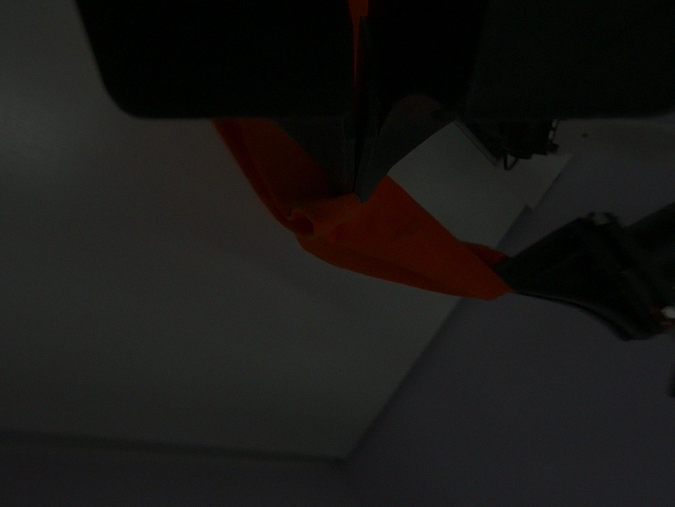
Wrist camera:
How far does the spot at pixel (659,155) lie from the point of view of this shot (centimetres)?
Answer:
52.7 centimetres
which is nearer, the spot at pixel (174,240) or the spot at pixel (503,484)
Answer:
The spot at pixel (174,240)
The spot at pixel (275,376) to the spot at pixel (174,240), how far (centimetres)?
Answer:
32.0 centimetres
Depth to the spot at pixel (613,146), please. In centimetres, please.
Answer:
55.4 centimetres
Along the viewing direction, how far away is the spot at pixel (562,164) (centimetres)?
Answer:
85.4 centimetres
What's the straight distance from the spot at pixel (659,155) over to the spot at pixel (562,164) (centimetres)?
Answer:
33.6 centimetres
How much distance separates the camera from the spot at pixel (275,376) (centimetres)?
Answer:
73.2 centimetres
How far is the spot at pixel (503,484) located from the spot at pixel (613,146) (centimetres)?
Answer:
57.6 centimetres
